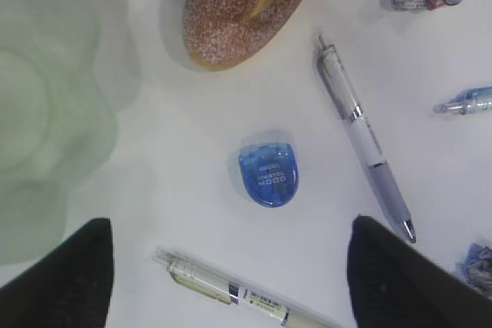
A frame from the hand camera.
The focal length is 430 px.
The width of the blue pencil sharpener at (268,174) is 1.4 inches.
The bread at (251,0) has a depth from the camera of 9.5 inches.
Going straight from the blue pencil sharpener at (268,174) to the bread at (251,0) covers 4.2 inches.
